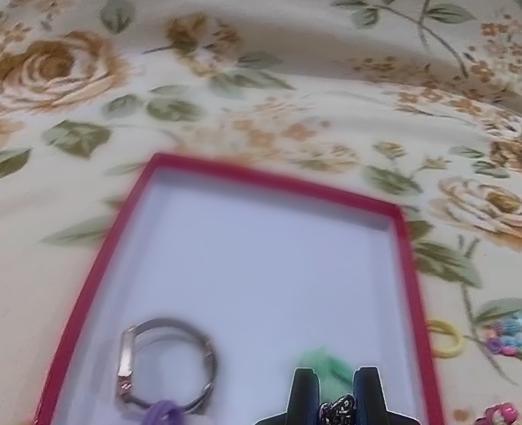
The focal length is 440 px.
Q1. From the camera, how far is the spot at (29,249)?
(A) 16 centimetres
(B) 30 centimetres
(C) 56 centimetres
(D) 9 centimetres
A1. B

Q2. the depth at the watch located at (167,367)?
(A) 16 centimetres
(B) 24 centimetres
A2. B

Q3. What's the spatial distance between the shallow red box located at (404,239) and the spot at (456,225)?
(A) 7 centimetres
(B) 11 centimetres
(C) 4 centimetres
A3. B

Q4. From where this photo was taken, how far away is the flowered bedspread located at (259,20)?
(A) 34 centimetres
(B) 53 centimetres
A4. B

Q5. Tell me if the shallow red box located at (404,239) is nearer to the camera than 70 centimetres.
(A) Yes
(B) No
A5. A

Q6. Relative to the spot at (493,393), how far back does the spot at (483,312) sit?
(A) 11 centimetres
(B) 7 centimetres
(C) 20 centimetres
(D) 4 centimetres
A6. B

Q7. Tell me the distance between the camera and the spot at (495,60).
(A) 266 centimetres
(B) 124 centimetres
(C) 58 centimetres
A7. C

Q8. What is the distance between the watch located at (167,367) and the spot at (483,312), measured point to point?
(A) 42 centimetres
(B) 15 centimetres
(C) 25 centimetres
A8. C

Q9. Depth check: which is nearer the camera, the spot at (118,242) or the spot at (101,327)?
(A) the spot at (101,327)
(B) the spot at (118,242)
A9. A

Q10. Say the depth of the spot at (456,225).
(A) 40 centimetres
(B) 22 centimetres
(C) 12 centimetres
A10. A

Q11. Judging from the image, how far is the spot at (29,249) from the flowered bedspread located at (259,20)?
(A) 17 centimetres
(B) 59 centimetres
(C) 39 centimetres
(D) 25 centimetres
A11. C

